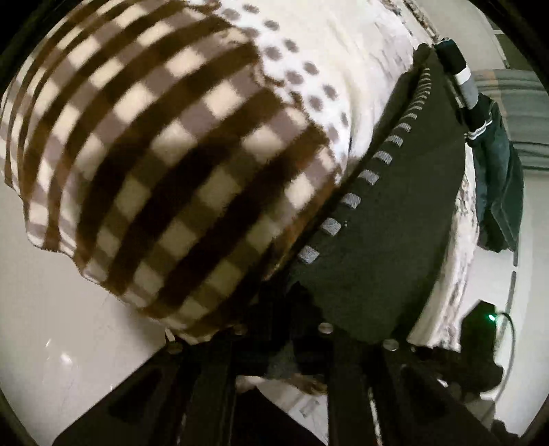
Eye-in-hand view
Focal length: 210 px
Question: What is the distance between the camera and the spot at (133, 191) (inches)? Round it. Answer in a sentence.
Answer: It's 3 inches away.

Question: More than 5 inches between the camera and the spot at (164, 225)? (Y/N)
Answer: N.

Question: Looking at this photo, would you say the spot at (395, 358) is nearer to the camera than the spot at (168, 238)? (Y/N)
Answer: Y.

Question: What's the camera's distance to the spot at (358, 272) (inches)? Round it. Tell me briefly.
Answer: 4 inches or so.

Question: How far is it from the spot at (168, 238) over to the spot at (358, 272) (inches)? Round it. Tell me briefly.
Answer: Somewhere around 4 inches.

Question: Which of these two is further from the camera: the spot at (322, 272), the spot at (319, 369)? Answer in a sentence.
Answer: My answer is the spot at (322, 272).

